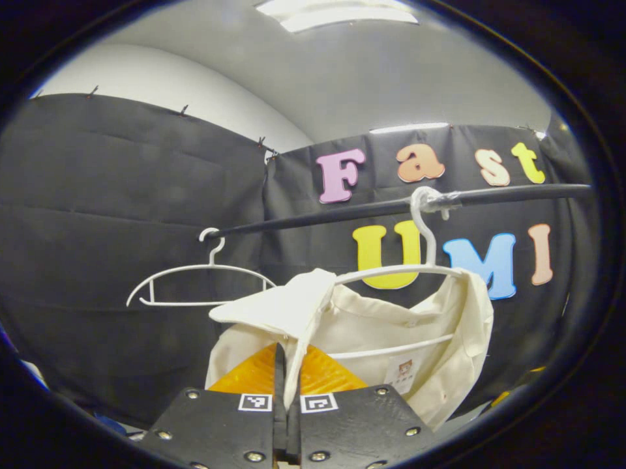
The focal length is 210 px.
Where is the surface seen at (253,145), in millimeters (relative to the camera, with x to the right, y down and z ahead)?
(-405, -735, 1336)

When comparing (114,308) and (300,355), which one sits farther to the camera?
(114,308)

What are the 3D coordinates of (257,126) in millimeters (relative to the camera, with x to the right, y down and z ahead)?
(-507, -1219, 1739)

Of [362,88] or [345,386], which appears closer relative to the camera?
[345,386]

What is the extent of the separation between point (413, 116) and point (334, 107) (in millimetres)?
1041

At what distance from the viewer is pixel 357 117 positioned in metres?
2.27

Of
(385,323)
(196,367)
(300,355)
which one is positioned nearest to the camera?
(300,355)

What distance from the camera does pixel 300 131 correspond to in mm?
2550

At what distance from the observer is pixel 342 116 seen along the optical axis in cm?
228.3

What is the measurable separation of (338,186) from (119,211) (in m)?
1.06

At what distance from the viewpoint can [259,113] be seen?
1821 millimetres

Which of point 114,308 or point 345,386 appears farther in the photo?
point 114,308

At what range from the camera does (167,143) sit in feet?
2.54

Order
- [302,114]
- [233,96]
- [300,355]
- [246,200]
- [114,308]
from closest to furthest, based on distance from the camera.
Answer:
[300,355], [114,308], [246,200], [233,96], [302,114]

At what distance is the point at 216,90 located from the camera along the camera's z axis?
4.390 ft

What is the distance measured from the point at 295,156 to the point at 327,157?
0.25 m

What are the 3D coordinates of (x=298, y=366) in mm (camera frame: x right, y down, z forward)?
(-5, 90, 102)

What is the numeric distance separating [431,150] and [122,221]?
1.47 meters

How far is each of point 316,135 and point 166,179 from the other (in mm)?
2465

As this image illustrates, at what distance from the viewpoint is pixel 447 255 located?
740mm

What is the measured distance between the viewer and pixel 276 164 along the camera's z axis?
4.412 feet

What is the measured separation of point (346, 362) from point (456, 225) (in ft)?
2.75

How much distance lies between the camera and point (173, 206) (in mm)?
767
